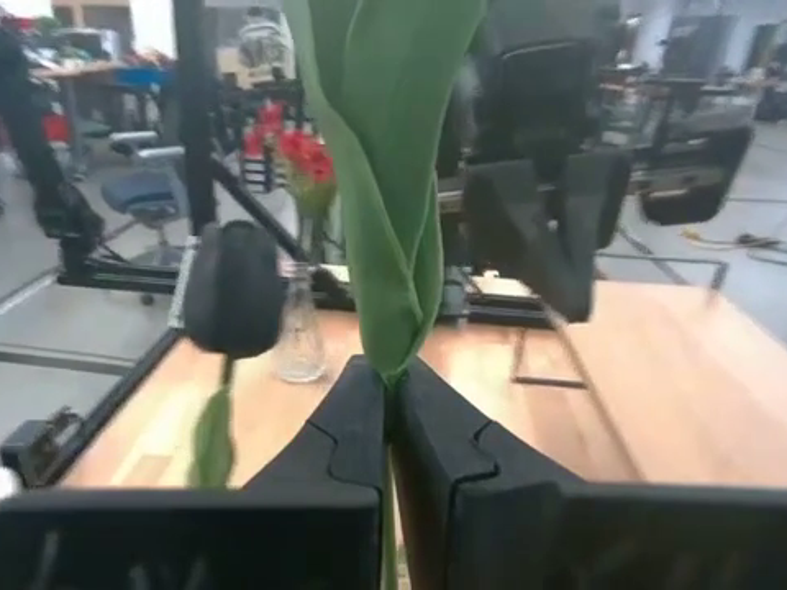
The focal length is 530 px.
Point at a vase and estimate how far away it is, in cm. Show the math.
Position in the image: (297, 351)
Endpoints: (300, 263), (300, 382)
Size in pixels = 382 - 263 = 119 px
True size ≈ 15.4 cm
Depth = focal length * true size / size in pixels = 530 * 15.4 / 119 = 68.6 cm
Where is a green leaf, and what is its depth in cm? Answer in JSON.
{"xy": [213, 444], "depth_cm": 17.5}
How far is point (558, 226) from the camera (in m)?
0.243
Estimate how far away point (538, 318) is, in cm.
82.1
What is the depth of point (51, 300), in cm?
255.2
